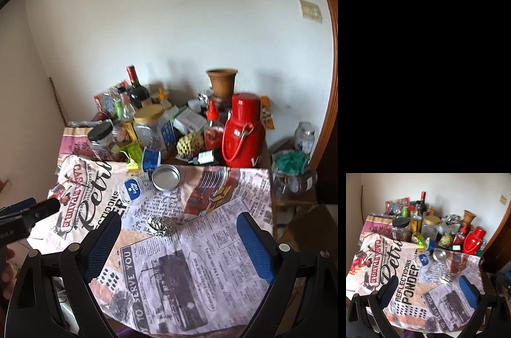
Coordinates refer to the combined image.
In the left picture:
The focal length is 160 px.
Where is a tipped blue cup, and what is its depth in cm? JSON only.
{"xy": [151, 158], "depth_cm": 43.9}
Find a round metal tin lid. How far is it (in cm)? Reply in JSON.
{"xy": [166, 177], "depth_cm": 43.1}
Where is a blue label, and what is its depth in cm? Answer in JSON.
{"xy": [131, 189], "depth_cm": 41.1}
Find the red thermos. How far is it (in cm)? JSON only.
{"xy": [242, 133], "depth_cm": 30.4}
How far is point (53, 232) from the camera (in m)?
0.392
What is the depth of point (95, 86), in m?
0.699
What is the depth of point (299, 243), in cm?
44.4
